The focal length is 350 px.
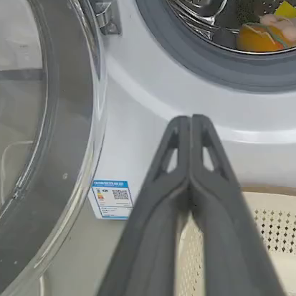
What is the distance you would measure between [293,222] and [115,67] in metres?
0.379

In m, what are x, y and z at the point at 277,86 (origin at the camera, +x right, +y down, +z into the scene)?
(0.175, -0.082, 0.456)

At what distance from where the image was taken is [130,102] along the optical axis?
1.629 feet

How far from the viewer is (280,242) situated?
60.3 cm

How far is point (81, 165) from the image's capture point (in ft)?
0.977

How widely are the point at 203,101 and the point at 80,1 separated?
0.287m

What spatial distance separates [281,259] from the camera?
0.611m

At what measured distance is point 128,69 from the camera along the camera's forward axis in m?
0.482

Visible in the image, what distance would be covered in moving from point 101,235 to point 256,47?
1.534ft

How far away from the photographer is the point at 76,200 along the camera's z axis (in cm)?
29.4

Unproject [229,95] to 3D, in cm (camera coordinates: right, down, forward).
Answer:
(11.4, -7.3, 47.8)

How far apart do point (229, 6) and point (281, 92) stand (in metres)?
0.392

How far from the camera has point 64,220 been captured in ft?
0.956

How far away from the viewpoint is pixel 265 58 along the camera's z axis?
48.9 centimetres

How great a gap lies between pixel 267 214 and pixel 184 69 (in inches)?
11.16

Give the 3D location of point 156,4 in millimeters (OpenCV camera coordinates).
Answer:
(9, -172, 407)

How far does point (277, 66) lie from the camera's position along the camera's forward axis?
462mm
